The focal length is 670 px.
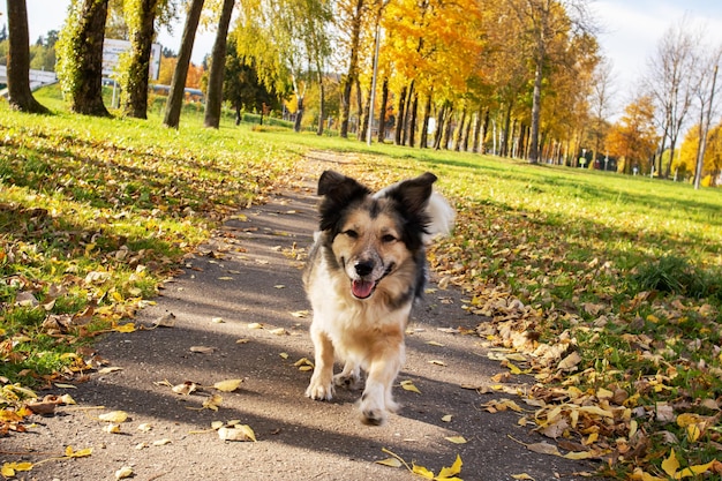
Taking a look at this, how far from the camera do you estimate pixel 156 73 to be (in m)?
42.5

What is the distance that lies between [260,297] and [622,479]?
13.1ft

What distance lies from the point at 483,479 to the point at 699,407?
6.66ft

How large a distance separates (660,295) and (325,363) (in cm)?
487

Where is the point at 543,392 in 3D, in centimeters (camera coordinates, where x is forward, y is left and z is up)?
(516, -140, -117)

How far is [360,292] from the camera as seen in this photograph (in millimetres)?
4242

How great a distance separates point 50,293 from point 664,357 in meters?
5.16

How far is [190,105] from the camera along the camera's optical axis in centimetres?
6369

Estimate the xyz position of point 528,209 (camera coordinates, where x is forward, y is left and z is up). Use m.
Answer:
(15.15, -3.78, 0.70)

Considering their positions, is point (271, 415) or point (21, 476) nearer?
point (21, 476)

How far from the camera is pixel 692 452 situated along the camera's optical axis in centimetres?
409

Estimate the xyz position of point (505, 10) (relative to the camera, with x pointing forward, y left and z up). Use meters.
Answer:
(45.41, -9.78, 15.50)

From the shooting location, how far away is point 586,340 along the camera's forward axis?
20.1 ft

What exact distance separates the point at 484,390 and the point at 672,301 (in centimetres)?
359

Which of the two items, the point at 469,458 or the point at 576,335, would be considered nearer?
the point at 469,458

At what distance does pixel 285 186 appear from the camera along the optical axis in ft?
52.3

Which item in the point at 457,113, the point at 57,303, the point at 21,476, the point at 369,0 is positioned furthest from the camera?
the point at 457,113

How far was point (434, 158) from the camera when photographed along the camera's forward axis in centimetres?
3281

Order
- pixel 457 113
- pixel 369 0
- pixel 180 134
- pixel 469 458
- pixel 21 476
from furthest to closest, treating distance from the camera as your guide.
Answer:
pixel 457 113, pixel 369 0, pixel 180 134, pixel 469 458, pixel 21 476

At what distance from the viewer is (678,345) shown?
241 inches

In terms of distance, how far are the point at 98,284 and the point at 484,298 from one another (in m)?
4.36

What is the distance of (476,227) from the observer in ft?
40.2
